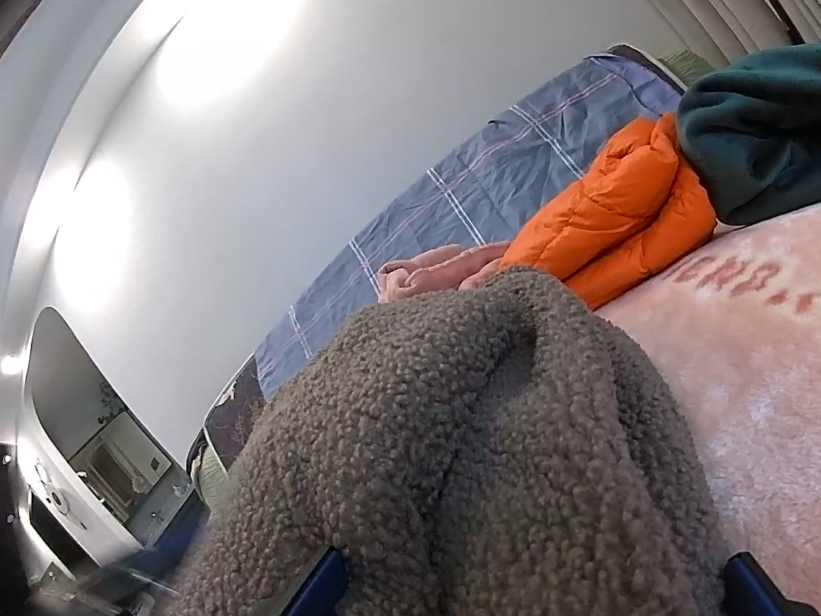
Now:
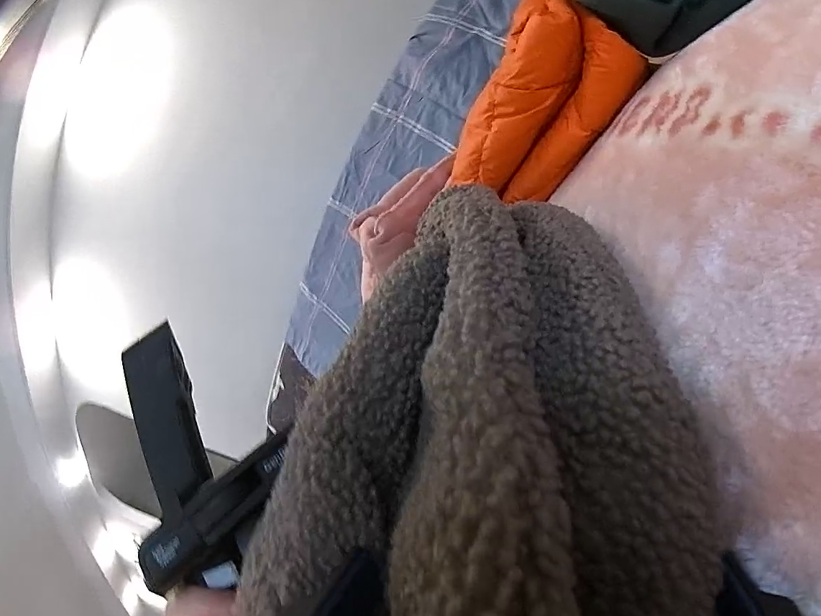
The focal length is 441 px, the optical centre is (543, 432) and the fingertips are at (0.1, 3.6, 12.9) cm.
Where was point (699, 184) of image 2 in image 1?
[758, 343]
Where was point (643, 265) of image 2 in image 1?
[684, 398]
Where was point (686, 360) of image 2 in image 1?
[718, 489]
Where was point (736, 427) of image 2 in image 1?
[759, 552]
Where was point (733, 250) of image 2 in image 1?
[781, 404]
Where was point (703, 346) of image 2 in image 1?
[737, 479]
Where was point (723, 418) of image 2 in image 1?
[746, 544]
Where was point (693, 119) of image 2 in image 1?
[758, 287]
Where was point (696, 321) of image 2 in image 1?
[735, 456]
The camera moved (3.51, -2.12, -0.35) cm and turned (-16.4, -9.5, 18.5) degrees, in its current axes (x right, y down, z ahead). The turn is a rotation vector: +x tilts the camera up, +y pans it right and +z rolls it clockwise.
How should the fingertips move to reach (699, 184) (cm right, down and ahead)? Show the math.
Match in image 1: (758, 343)
Lens distortion: large, but it mostly cancels out here
Without the rotation = (758, 343) rotated by (16.4, 9.5, -18.5) degrees = (822, 85)
Parallax in x = 822 − 699 = 123 px
Pixels from centre = 822 − 543 = 279 px
Depth = (focal length × move right − pixels from centre × move ahead) / parallax = (441 × 3.51 − 279 × (-0.35)) / 123 = (1547.91 − (-97.65)) / 123 = 1645.56 / 123 = 13.4 cm
Right of the camera ≈ 5.6 cm
Down from the camera ≈ -9.0 cm
From the fingertips = (right, down, depth) − fingertips = (5.6, -9.0, 13.4) − (0.1, 3.6, 12.9) = (5.5, -12.6, 0.5) cm
Is that point where the fingertips would close? no
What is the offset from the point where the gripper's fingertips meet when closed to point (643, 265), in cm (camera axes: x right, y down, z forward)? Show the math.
Match in image 1: (684, 398)
Lens distortion: small
Without the rotation = (684, 398) rotated by (16.4, 9.5, -18.5) degrees = (742, 194)
Parallax in x = 742 − 643 = 99 px
Pixels from centre = 742 − 543 = 199 px
Depth = (focal length × move right − pixels from centre × move ahead) / parallax = (441 × 3.51 − 199 × (-0.35)) / 99 = (1547.91 − (-69.65)) / 99 = 1617.56 / 99 = 16.3 cm
Right of the camera ≈ 4.0 cm
Down from the camera ≈ -6.6 cm
From the fingertips = (right, down, depth) − fingertips = (4.0, -6.6, 16.3) − (0.1, 3.6, 12.9) = (3.9, -10.2, 3.4) cm
Is that point where the fingertips would close? no
